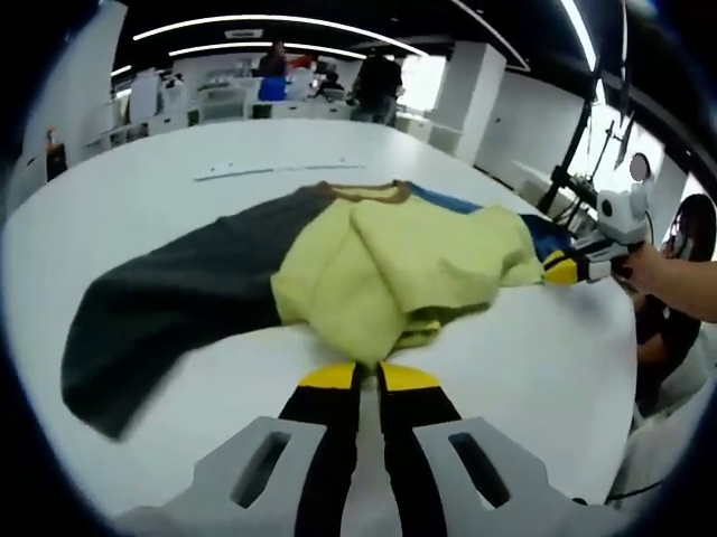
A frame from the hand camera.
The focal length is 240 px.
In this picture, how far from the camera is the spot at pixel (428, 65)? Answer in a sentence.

Relative to the camera, the spot at pixel (428, 65) sits at a depth of 376.6 centimetres.

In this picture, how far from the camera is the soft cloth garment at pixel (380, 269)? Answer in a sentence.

Relative to the camera, the soft cloth garment at pixel (380, 269) sits at a depth of 15.0 centimetres.

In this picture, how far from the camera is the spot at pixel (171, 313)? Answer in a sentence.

Relative to the camera, the spot at pixel (171, 313) sits at a depth of 10.3 centimetres.

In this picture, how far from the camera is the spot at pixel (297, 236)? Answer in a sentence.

Relative to the camera, the spot at pixel (297, 236) sits at a depth of 20.2 centimetres.

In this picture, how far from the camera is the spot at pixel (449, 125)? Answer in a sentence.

Relative to the camera, the spot at pixel (449, 125) sits at a depth of 352.1 centimetres.

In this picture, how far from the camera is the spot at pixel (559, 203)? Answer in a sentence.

Relative to the camera, the spot at pixel (559, 203) sits at a depth of 137.7 centimetres.

